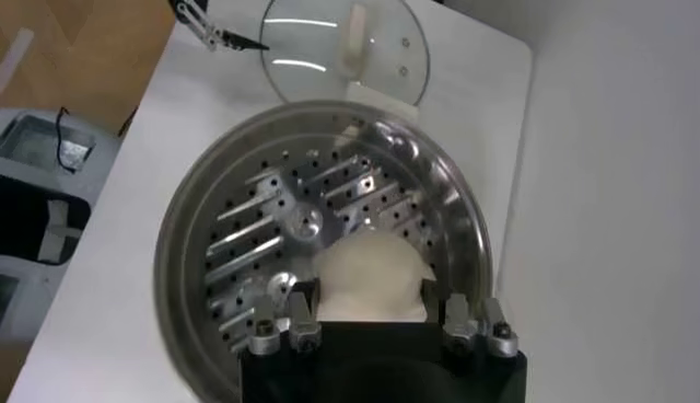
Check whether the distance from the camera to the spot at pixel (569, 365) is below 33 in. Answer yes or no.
Yes
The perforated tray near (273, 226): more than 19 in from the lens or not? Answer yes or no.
No
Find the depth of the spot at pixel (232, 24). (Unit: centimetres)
55.2
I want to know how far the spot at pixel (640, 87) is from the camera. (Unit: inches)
17.0
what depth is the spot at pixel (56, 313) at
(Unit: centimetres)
43.8
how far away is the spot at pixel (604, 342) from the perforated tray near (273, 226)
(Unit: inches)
14.7
